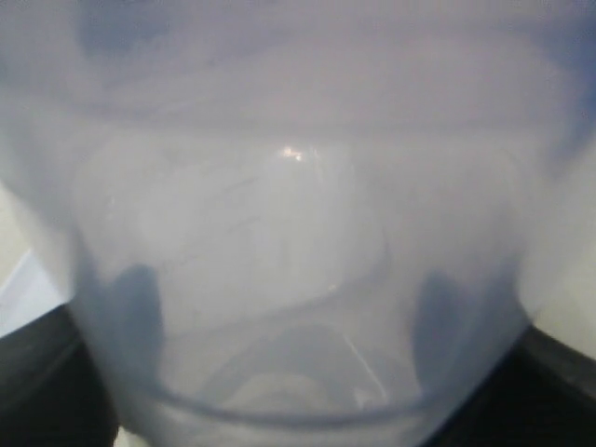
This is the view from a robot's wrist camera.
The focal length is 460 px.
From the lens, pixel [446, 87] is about 30 centimeters away.
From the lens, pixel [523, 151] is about 28 centimeters away.
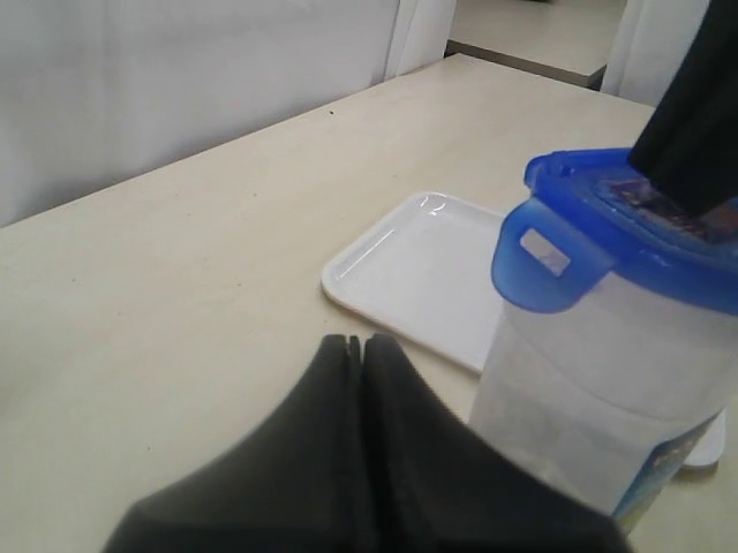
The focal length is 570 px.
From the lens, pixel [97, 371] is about 31 centimeters away.
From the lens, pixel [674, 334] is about 15 centimeters away.
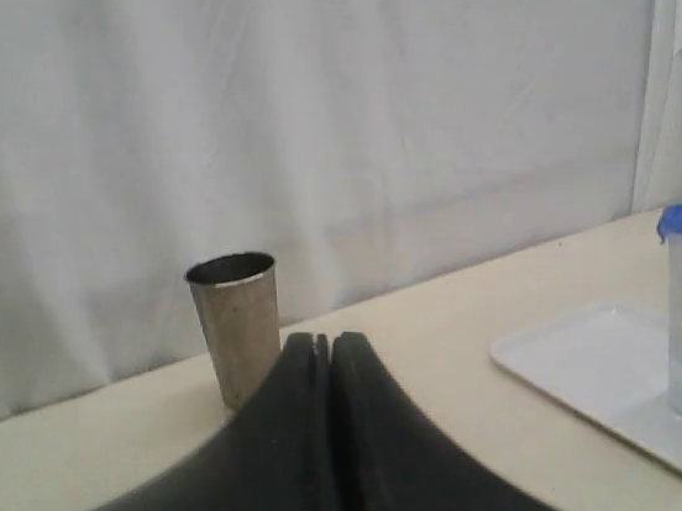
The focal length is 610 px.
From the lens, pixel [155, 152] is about 66 centimeters away.
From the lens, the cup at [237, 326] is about 57 centimeters away.
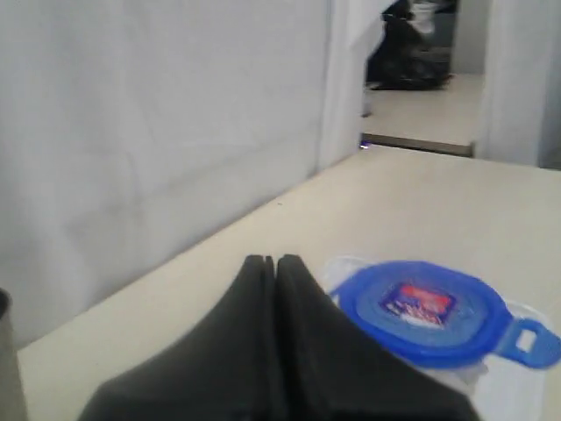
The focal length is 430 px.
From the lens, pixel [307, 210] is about 76 centimeters away.
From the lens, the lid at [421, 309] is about 23 centimeters away.
